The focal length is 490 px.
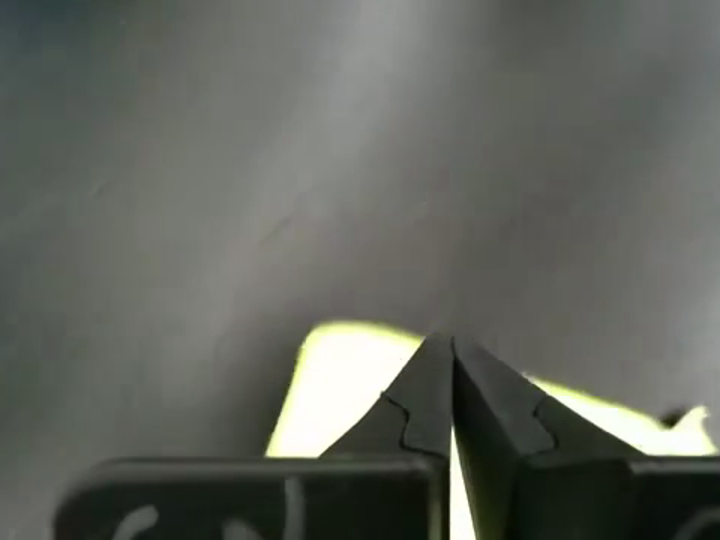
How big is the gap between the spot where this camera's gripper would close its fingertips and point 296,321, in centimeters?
6.4

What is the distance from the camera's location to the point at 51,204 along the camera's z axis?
15.2 centimetres

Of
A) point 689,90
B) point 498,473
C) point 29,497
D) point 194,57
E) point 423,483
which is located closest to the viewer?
point 423,483

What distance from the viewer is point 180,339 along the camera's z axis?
0.493 feet

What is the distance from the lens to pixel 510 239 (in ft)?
0.588

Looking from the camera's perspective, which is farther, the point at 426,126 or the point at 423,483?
the point at 426,126

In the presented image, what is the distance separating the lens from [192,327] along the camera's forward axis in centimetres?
15.2

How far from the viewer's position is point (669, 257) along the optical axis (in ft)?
0.628

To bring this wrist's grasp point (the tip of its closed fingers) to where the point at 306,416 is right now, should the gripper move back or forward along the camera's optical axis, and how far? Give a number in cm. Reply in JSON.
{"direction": "forward", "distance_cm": 4.4}

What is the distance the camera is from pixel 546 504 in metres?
0.050

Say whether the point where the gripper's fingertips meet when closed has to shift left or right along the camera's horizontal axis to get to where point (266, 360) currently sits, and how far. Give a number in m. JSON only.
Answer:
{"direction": "left", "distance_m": 0.049}

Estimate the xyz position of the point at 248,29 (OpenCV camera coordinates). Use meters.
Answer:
(-0.039, -0.085, 0.177)

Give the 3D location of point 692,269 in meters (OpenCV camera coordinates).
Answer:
(0.141, 0.000, 0.192)

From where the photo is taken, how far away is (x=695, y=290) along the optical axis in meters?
0.190

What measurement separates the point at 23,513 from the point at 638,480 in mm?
155

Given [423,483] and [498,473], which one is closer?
[423,483]

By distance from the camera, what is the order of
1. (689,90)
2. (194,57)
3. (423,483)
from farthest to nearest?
(689,90)
(194,57)
(423,483)

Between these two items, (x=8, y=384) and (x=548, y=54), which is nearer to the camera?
(x=8, y=384)

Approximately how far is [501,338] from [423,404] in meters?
0.108

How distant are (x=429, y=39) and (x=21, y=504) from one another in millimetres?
200

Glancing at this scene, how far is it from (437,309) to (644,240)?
0.319 feet

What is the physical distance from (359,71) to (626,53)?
0.127 metres

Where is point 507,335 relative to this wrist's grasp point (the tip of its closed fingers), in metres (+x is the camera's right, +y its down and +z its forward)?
(0.033, 0.003, 0.063)

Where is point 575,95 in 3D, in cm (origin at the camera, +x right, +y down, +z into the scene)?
(9.2, -7.5, 19.9)

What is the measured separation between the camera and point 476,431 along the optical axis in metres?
0.078

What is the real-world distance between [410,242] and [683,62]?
16.8 centimetres

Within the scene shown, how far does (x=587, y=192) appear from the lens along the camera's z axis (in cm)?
19.0
